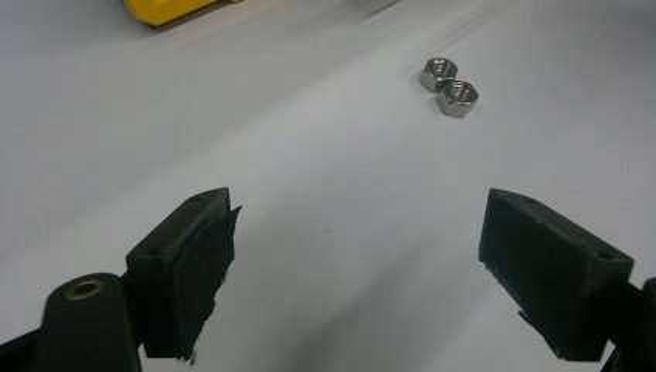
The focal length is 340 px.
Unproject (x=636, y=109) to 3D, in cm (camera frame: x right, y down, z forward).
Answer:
(20.7, -5.2, 22.3)

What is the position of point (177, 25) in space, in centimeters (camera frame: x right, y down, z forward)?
(-12.2, -13.0, 27.0)

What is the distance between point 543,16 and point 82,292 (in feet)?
1.13

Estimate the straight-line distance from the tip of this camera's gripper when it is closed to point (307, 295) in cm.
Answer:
7.5

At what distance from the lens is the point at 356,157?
207 millimetres

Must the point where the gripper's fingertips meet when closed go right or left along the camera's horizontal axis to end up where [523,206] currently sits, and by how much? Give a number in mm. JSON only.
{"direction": "right", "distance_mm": 38}

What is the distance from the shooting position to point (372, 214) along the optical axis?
189 mm

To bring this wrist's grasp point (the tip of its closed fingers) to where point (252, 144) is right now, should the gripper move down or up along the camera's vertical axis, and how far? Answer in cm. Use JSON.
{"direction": "up", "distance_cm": 3.4}

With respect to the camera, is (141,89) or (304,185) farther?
(141,89)

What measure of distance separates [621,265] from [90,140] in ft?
0.86

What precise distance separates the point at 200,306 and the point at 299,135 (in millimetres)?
152

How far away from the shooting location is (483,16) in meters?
0.27

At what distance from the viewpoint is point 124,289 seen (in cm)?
6.5

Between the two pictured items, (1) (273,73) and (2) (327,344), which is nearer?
(2) (327,344)

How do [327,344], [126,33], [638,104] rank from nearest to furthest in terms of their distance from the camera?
[327,344], [638,104], [126,33]

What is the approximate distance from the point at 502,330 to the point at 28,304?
0.23 meters

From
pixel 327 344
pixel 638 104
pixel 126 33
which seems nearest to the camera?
pixel 327 344

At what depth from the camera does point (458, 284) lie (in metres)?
0.17

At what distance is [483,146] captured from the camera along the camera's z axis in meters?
0.21

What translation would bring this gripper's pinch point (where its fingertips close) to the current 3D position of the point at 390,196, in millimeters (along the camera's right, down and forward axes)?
(26, -2, 81)

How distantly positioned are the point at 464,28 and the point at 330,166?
16.7 cm

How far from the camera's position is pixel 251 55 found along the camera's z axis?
25.2 cm

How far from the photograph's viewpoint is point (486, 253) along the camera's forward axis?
0.09 m

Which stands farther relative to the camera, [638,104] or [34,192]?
[638,104]

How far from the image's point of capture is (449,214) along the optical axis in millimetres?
188

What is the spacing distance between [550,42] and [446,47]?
81mm

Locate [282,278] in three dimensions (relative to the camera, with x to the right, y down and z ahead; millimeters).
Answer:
(-24, 47, 173)
